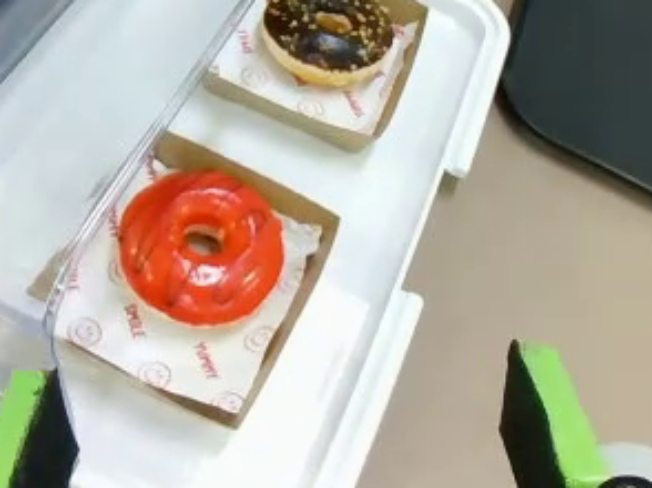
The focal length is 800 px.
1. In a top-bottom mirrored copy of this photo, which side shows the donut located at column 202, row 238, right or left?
left
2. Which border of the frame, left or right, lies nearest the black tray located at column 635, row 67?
right
